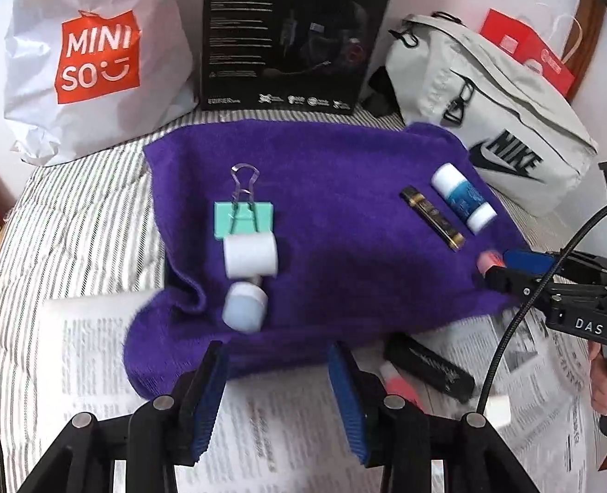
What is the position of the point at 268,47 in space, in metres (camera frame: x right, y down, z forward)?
(-0.034, -0.234, 0.271)

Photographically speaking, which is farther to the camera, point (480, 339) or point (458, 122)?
point (458, 122)

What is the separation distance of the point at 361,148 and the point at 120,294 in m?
0.266

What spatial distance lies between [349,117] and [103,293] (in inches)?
14.51

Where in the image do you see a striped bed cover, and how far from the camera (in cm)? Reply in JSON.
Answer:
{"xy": [65, 214], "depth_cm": 19.7}

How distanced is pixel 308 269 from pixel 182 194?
0.106 meters

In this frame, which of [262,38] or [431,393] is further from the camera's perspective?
[262,38]

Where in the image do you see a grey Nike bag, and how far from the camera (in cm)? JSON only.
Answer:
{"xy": [495, 117], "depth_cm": 28.1}

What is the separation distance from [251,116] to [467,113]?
0.276 metres

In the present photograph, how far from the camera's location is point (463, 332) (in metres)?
0.201

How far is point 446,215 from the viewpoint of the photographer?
276mm

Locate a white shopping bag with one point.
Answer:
[98, 57]

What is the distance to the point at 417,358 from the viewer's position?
169 mm

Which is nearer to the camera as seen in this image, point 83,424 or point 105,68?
point 83,424

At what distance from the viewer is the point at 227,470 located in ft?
0.386

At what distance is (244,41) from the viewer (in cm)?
25.7

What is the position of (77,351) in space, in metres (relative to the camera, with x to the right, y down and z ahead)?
(-0.147, 0.065, 0.133)

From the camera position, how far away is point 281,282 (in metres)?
0.191

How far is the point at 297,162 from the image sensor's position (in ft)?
0.889

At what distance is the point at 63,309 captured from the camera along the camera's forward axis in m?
0.145
